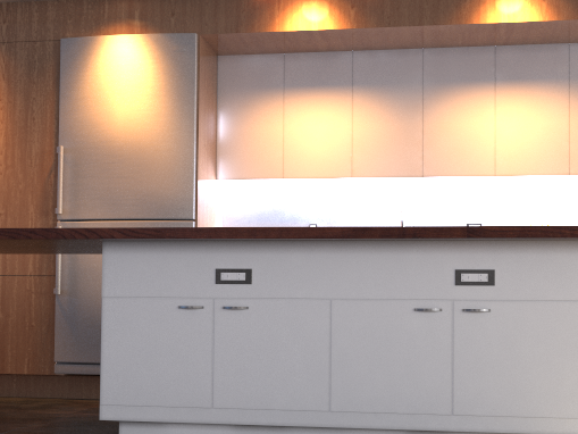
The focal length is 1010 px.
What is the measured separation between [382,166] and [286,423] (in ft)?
10.0

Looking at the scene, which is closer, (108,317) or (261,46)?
(108,317)

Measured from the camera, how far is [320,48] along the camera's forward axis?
23.2ft

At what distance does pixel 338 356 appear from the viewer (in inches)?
170

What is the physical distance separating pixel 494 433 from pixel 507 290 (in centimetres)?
61

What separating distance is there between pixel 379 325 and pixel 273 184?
320cm

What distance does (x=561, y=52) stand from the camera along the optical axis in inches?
273

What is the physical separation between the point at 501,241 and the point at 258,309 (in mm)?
1074

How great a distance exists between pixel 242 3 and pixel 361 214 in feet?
5.59

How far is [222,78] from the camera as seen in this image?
726 cm

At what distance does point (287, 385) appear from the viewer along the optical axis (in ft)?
14.2

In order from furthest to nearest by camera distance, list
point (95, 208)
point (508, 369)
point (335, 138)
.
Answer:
point (335, 138) > point (95, 208) > point (508, 369)

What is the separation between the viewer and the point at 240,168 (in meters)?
7.18

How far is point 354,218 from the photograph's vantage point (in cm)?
727

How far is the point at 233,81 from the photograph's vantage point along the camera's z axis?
7245 mm

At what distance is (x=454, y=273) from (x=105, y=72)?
3.36m

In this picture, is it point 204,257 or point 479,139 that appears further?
point 479,139

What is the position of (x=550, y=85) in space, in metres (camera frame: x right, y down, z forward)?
(1.76, -0.88, 6.93)

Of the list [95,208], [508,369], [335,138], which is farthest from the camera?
[335,138]

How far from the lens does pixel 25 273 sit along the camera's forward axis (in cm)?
676

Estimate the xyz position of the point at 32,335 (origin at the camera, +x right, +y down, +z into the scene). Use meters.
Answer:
(-1.74, 0.80, 6.71)

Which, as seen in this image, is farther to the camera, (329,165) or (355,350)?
(329,165)

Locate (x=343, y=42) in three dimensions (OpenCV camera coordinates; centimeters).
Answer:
(37, -118, 693)
